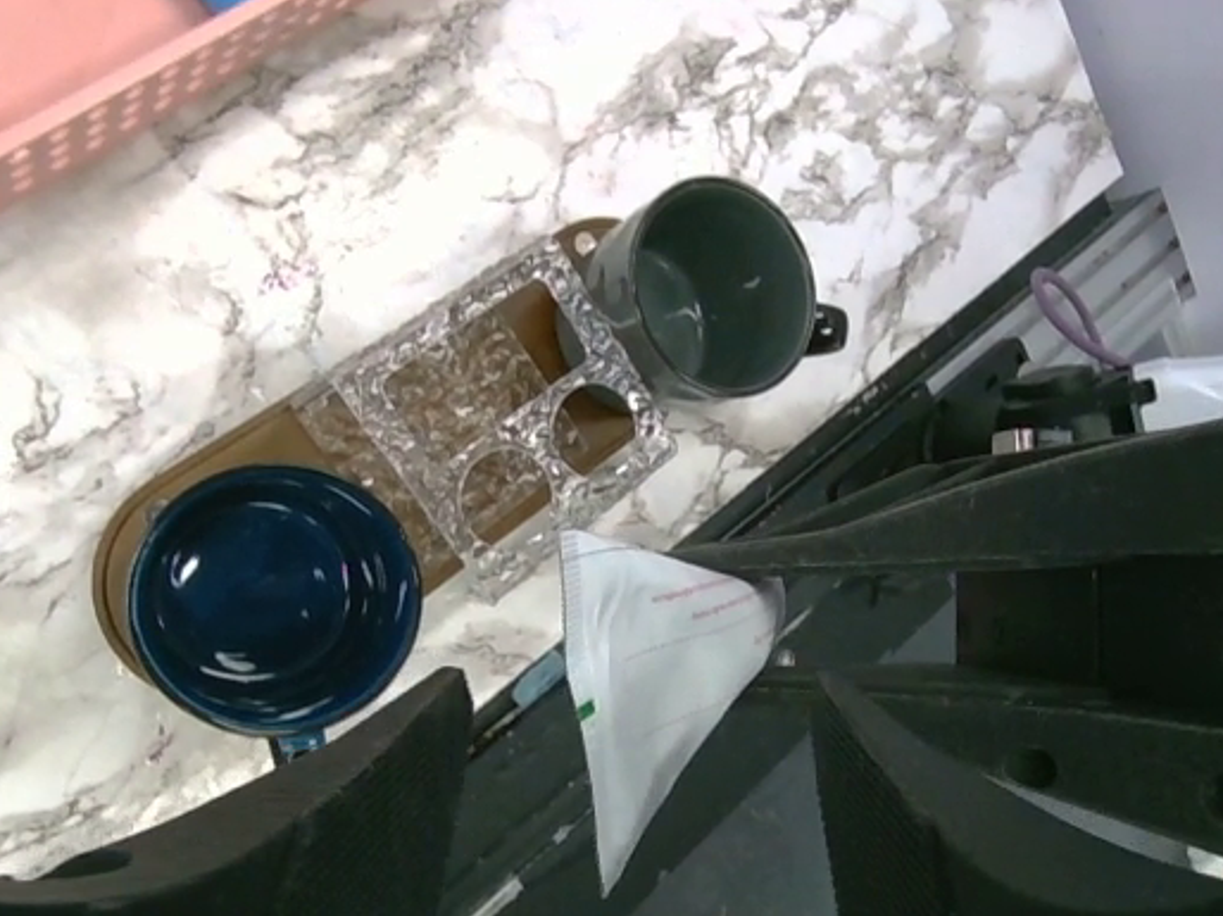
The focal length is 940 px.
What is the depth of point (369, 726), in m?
0.116
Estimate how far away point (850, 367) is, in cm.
56.8
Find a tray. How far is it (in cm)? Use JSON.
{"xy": [32, 77], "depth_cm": 34.8}
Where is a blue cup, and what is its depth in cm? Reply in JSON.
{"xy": [274, 576], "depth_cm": 36.9}
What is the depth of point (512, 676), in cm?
46.0
